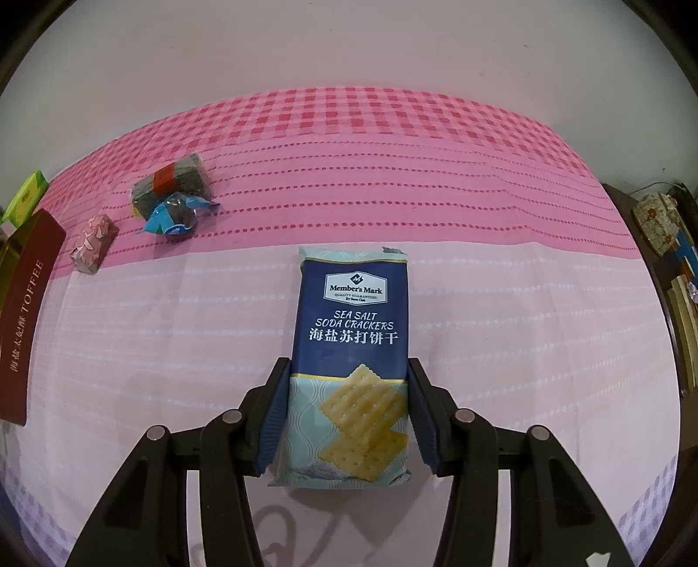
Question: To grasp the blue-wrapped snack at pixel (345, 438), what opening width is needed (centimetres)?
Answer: Maybe 4.8 centimetres.

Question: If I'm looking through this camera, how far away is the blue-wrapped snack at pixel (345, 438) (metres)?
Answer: Looks like 0.094 metres.

